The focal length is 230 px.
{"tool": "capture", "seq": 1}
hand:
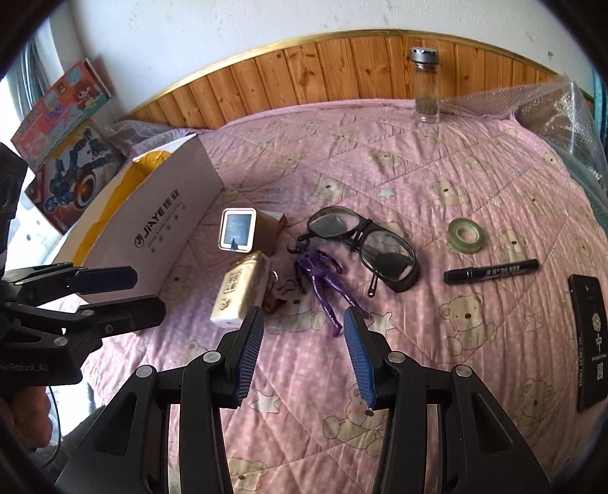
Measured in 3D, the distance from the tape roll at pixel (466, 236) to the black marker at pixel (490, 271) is 5.7 centimeters.
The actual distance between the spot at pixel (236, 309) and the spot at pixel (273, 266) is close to 8.4 centimeters.
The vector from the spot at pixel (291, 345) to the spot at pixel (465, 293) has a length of 17.9 centimeters.
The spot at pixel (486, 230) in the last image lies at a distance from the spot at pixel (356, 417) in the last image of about 25.7 centimeters.
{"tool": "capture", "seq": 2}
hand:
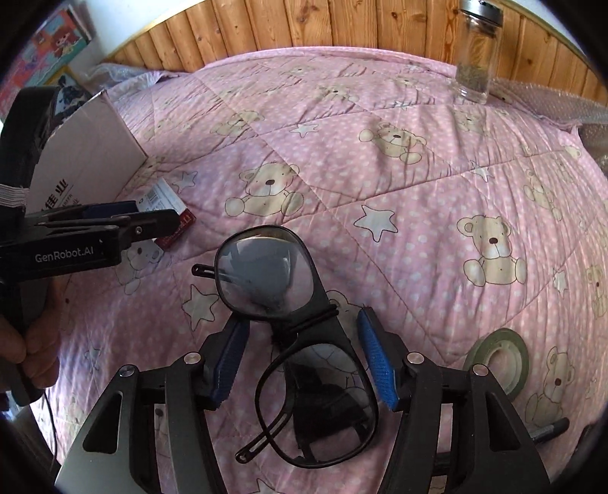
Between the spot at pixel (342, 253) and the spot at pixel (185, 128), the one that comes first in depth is the spot at pixel (342, 253).
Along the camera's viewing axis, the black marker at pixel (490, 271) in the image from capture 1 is 18.2 centimeters out.
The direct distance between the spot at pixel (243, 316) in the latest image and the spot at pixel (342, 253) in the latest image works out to 6.9 centimeters.
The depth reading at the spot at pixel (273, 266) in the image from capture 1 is 27.0 centimeters.
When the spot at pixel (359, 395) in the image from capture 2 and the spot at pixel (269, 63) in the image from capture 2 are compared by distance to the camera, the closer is the spot at pixel (359, 395) in the image from capture 2.
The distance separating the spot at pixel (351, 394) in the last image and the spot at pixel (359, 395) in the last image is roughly 0.4 centimeters.
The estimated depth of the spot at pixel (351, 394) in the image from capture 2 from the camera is 9.9 centimeters.
